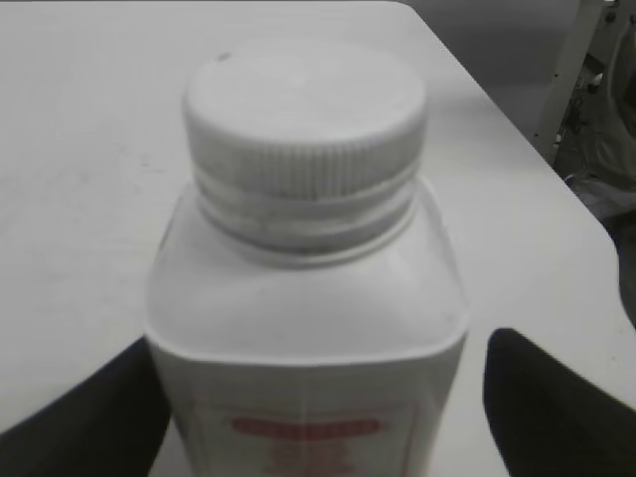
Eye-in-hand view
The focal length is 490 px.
**Question:** Find the depth of pixel <388, 426>. (Unit: millimeters) Just the number.
**Answer:** 86

**Question:** Out of pixel <193, 70> and pixel <297, 75>, which one is the farther away?
**Answer:** pixel <193, 70>

**Question:** What depth would a depth sensor at the camera report for pixel <59, 456>? (Unit: millimeters) Just the number.
**Answer:** 68

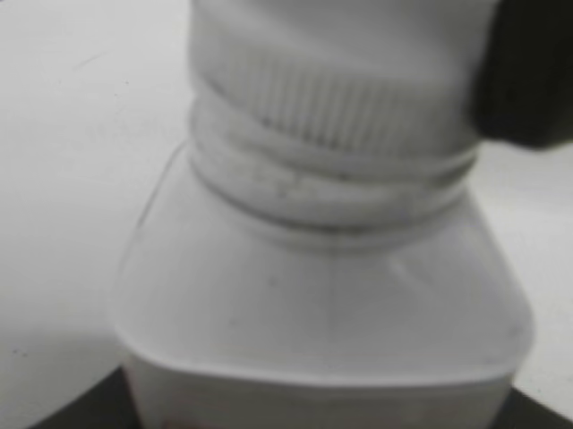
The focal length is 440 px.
**Question:** Find the depth of pixel <17, 138>. (Unit: millimeters) Just the number.
**Answer:** 236

**Question:** Out of pixel <108, 160> and pixel <153, 94>, which one is the farther away?
**Answer:** pixel <153, 94>

**Question:** What depth would a depth sensor at the camera report for pixel <540, 210>? (Unit: millimeters) Just the number.
**Answer:** 223

